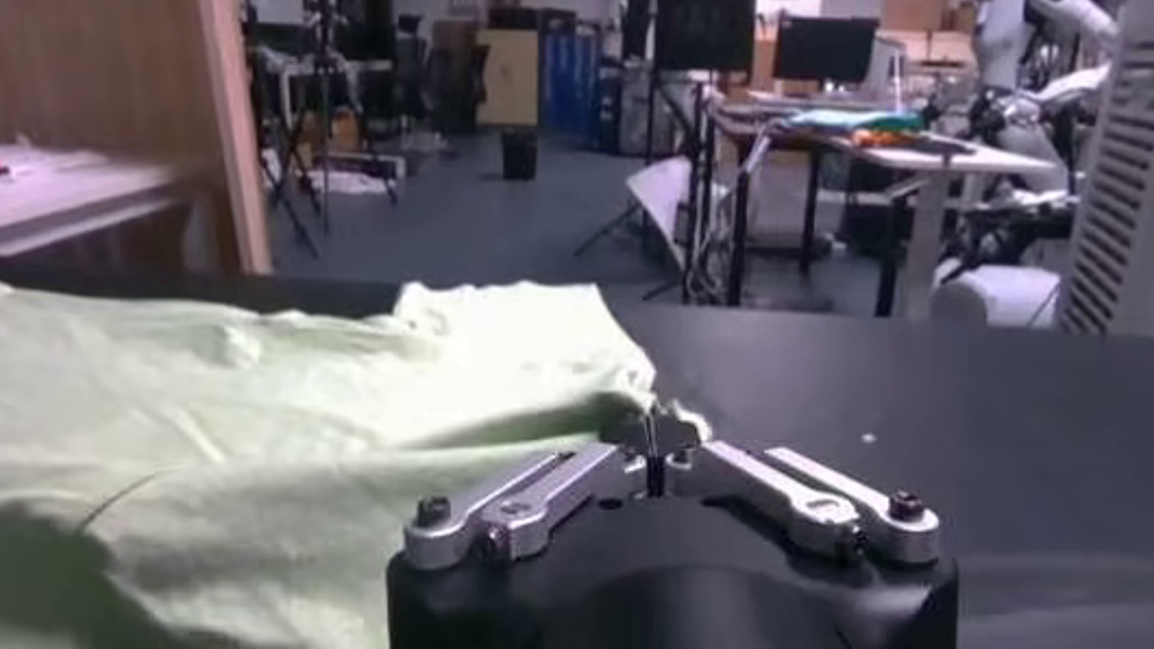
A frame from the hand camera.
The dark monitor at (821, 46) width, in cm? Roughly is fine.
31 centimeters
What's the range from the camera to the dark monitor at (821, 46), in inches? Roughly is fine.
145 inches
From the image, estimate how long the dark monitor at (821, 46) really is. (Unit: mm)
488 millimeters
